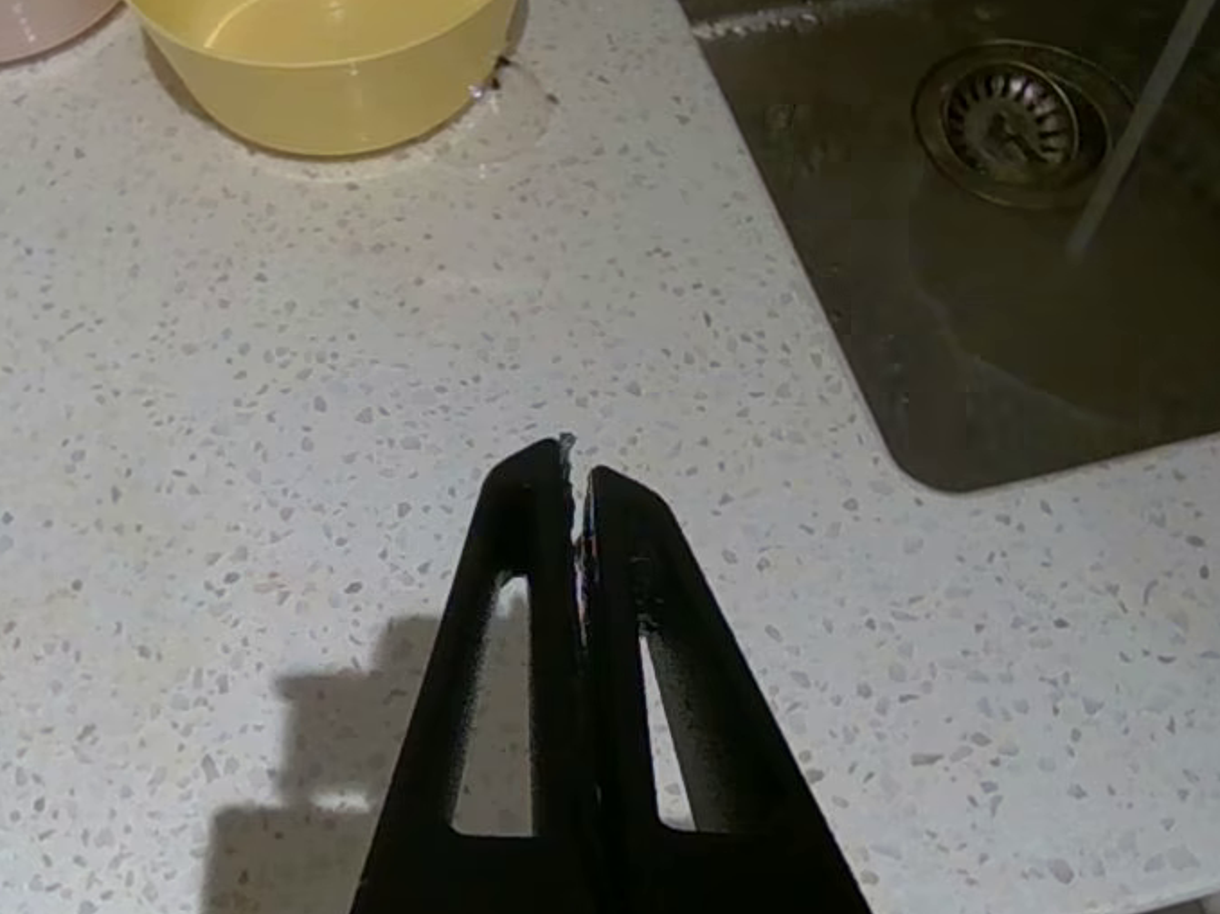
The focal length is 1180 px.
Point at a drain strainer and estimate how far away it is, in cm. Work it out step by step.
Pixel: (1019, 110)
Endpoints: (927, 76), (1100, 162)
Apparent size = √((1100 - 927)² + (162 - 76)²) = 193 px
Real size ≈ 10.5 cm
Distance from the camera = focal length · real size / apparent size = 1180 · 10.5 / 193 = 64.2 cm
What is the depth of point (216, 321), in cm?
32.8
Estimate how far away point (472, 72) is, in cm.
33.9
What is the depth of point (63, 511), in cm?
30.7
